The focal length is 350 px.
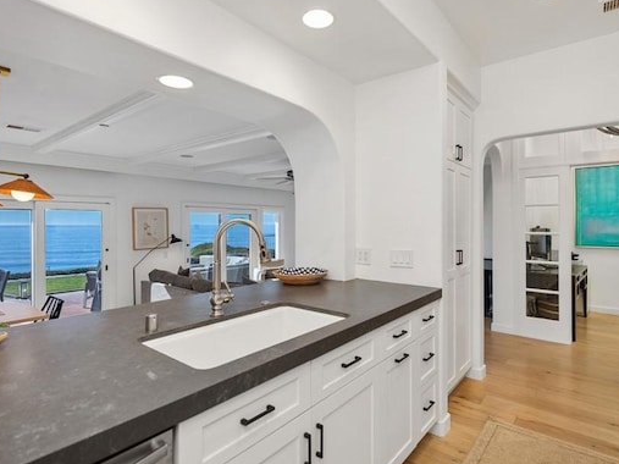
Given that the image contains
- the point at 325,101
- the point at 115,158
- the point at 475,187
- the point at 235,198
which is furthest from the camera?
the point at 235,198

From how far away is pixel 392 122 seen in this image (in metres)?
2.46

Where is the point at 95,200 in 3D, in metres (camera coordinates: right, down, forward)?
(-3.36, -0.50, 5.69)

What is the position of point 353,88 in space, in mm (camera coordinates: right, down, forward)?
(336, -1086, 2631)

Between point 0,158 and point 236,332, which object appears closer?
point 236,332

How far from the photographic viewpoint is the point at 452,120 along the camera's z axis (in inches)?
99.0

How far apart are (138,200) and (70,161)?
48.1 inches

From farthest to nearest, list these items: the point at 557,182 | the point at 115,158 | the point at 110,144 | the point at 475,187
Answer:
the point at 115,158 → the point at 110,144 → the point at 557,182 → the point at 475,187

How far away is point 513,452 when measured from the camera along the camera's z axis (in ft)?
6.73

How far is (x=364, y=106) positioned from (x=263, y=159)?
3.15 meters

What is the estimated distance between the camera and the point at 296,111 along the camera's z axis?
225 centimetres

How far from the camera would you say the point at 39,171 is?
16.9 ft

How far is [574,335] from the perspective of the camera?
12.6ft

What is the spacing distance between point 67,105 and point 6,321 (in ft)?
6.50

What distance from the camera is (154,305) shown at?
184cm

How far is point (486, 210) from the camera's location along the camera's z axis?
598cm

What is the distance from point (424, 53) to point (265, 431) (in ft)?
7.04

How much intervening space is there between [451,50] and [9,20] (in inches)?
92.7

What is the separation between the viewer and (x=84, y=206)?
557 cm

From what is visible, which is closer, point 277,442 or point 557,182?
point 277,442

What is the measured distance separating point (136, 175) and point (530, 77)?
18.9 ft

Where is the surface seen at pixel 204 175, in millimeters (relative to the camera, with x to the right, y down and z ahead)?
(-1988, -1087, 6775)
